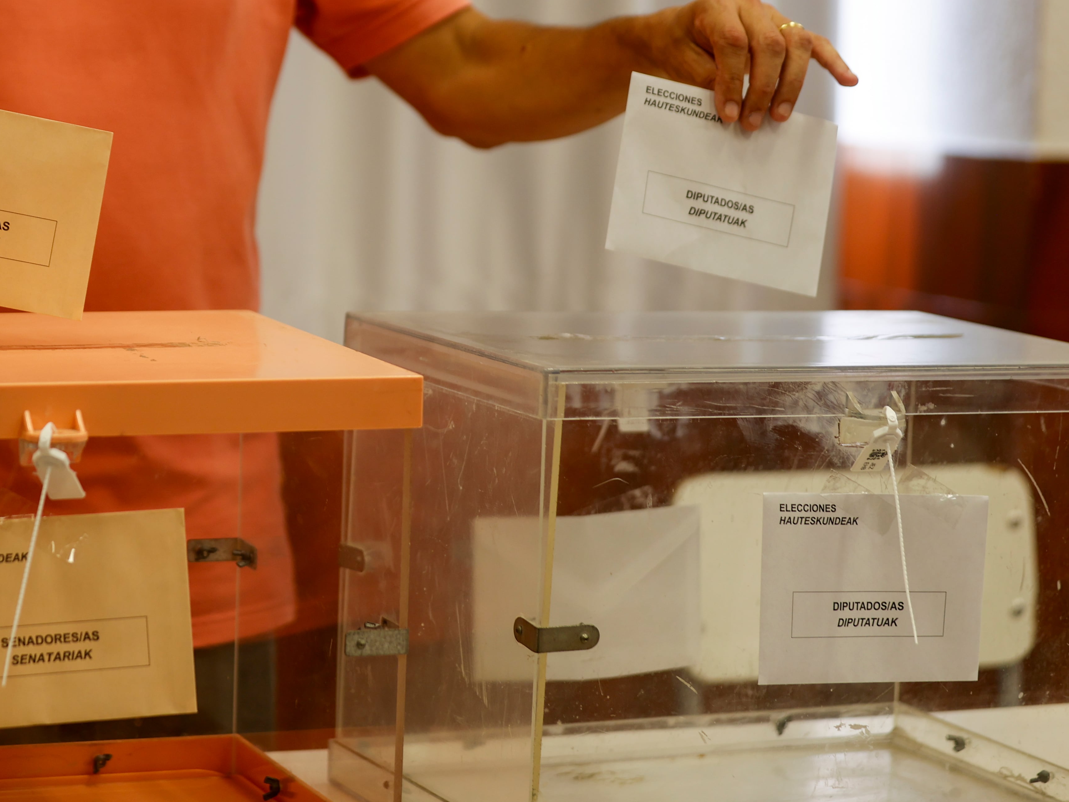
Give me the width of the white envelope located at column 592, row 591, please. Roughly 0.14 metres.
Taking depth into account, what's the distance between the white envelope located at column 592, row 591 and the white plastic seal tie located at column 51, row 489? Roughly 0.36 metres.
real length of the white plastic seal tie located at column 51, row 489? Roughly 0.15 metres.
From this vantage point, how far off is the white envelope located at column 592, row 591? Roughly 1.39 metres.
